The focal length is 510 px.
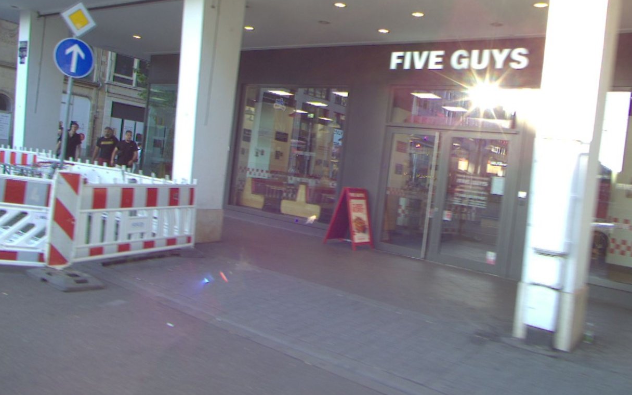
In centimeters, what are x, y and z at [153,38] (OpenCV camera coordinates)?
(-409, -387, 1329)

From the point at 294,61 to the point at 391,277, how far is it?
619cm

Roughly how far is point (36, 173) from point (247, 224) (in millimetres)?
4417

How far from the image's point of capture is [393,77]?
33.6 ft

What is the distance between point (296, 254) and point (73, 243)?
3.65 m

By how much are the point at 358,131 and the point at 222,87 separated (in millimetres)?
3178

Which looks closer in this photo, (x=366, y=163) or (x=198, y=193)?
(x=198, y=193)

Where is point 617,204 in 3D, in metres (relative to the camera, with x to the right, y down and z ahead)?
(6.23, 0.14, 10.15)

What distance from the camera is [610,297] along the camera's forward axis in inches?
304

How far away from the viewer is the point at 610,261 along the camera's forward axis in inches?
401

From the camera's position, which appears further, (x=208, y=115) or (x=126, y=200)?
(x=208, y=115)

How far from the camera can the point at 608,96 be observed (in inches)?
207

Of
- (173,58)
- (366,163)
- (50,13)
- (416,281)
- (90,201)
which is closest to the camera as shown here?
(90,201)

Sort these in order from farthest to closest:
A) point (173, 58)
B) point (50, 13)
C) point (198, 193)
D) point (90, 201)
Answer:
point (173, 58) > point (50, 13) > point (198, 193) > point (90, 201)

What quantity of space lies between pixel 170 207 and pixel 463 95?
268 inches

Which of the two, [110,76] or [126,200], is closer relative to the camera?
[126,200]

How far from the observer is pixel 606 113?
526 centimetres

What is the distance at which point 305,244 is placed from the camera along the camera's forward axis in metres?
10.0

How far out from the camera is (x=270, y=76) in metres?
12.4

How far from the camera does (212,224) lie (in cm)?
900

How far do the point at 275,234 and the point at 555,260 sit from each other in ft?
22.0

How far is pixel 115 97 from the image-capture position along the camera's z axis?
38964 mm

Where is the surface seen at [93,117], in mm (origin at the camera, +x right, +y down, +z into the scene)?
(-15797, -5540, 37967)
